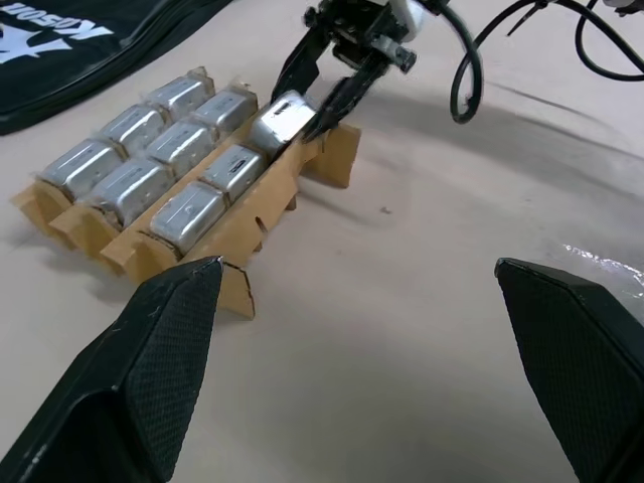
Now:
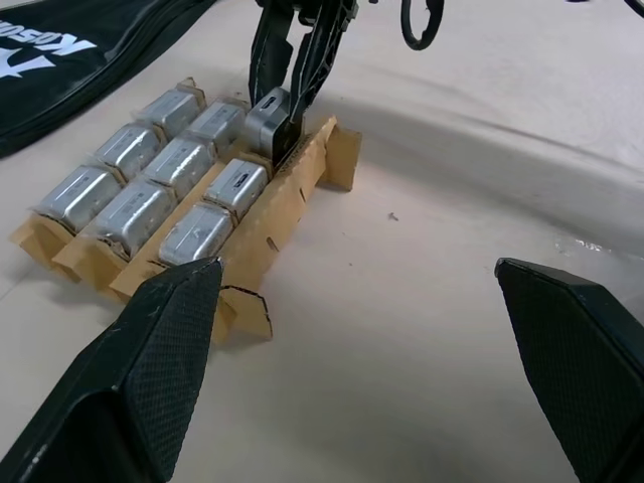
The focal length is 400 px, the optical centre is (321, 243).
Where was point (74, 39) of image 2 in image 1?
[92, 25]
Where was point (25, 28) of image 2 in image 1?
[47, 13]
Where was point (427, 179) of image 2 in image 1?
[421, 178]
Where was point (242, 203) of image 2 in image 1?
[236, 187]
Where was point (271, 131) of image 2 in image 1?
moved
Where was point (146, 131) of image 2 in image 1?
[152, 112]
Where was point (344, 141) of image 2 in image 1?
[343, 138]
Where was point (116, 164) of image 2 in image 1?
[120, 140]
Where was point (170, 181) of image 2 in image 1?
[169, 160]
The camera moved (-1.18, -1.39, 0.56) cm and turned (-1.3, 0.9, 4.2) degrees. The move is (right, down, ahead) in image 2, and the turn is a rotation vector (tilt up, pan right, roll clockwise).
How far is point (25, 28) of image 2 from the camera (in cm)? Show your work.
Match in image 1: (47, 13)
Lens distortion: small
With the camera's turn undone = (47, 13) rotated by (1.3, -0.9, -4.2) degrees = (17, 20)
Shift in x = 17 - 25 = -8 px, too small to triangulate
Depth by eye ≈ 40.8 cm
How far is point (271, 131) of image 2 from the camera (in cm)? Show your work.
Match in image 1: it moved, so can't triangulate
Depth by eye ≈ 24.1 cm
